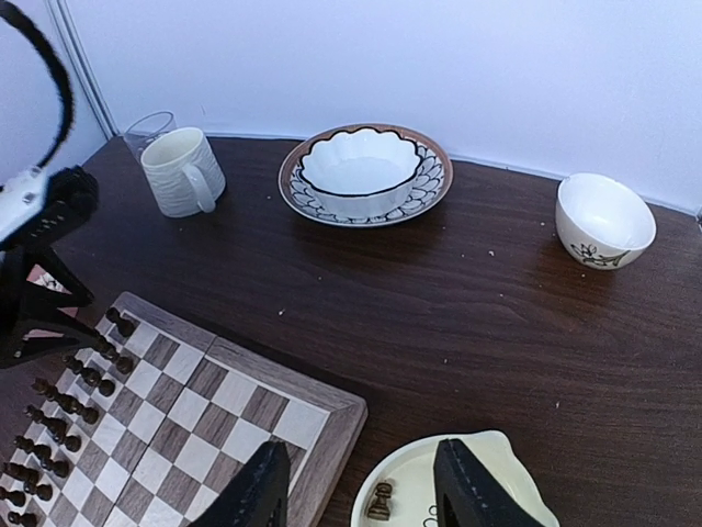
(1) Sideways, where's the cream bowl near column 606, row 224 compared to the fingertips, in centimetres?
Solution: right 28.4
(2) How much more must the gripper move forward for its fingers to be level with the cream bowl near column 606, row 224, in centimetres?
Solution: 28.6
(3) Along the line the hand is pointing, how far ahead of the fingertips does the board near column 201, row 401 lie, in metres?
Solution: 0.138
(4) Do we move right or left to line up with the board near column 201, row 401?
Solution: left
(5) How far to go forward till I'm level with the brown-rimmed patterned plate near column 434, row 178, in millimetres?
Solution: 362
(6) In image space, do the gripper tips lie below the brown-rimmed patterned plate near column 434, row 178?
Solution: yes
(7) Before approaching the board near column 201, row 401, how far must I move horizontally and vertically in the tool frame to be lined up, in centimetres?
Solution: left 12.8 and down 12.5
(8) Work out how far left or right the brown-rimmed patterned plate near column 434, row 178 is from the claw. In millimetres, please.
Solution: right 88
